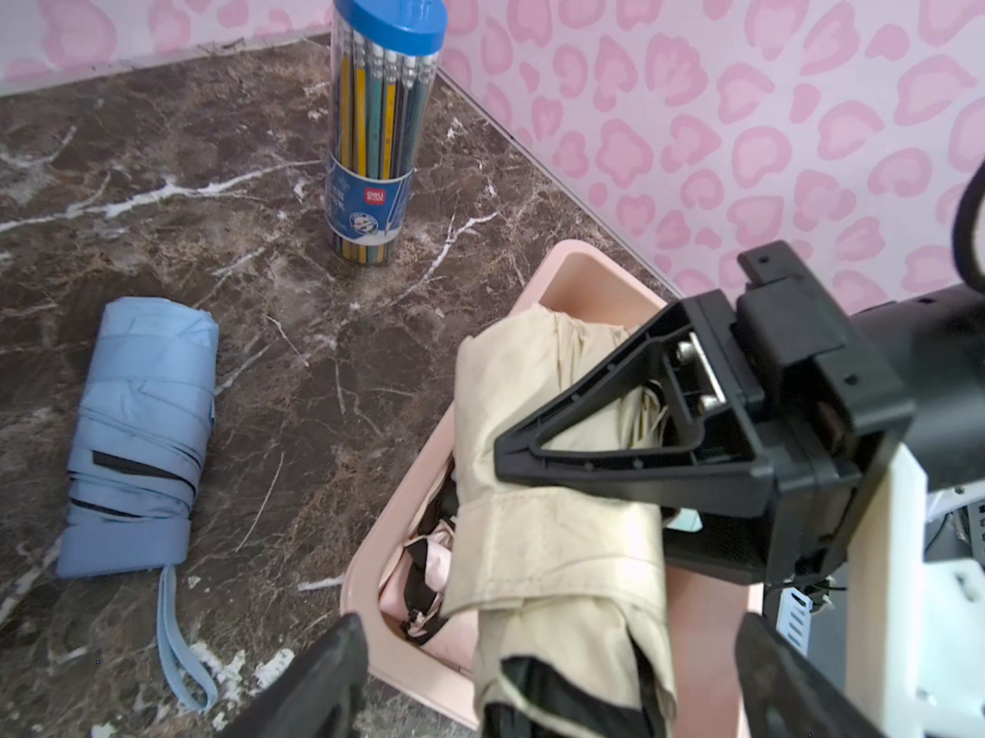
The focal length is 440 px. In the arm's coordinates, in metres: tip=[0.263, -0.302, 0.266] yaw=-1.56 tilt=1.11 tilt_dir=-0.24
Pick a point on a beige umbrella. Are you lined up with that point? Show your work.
Beige umbrella: at (549, 539)
Going straight down, the gripper lands at: (526, 640)
Gap right in the picture ≈ 0.006 m
Gap up in the picture ≈ 0.024 m
Picture right, in the arm's axes = (cos(yaw), sin(yaw)) = (cos(-1.56), sin(-1.56)) = (0.011, -1.000)
Picture up, in the arm's axes = (-sin(yaw), cos(yaw)) = (1.000, 0.011)
Move = gap right · picture right + gap up · picture up = 0.006 · (0.011, -1.000) + 0.024 · (1.000, 0.011) = (0.024, -0.006) m
New position = tip + move = (0.263, -0.302) + (0.024, -0.006) = (0.287, -0.308) m
Length of the move = √(0.024² + (-0.006)²) = 0.025 m
Lined up (within 0.02 m)? 0.025 ≥ 0.02, so no
